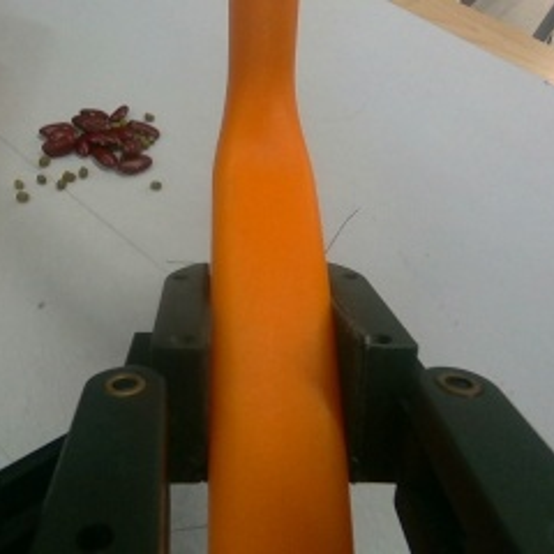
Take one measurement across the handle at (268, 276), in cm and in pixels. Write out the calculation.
Physical span: about 2.2 cm
Edge pixels: (211, 276), (326, 276)
Span in pixels = 326 - 211 = 115 px
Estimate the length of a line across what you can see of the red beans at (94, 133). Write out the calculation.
Physical span: about 4.9 cm
Edge pixels: (53, 123), (148, 146)
Span in pixels = sqrt((148 - 53)^2 + (146 - 123)^2) = 98 px
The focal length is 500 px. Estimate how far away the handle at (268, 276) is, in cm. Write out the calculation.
Depth = focal length * physical span / span in pixels = 500 * 2.2 / 115 = 9.6 cm
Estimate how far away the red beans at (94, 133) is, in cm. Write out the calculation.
Depth = focal length * physical span / span in pixels = 500 * 4.9 / 98 = 25.0 cm
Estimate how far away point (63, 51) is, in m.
0.293
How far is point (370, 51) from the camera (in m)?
0.335
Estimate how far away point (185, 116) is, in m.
0.273
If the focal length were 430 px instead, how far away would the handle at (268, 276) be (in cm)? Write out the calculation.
Depth = focal length * physical span / span in pixels = 430 * 2.2 / 115 = 8.2 cm
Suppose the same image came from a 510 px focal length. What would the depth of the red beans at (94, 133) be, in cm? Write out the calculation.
Depth = focal length * physical span / span in pixels = 510 * 4.9 / 98 = 25.5 cm
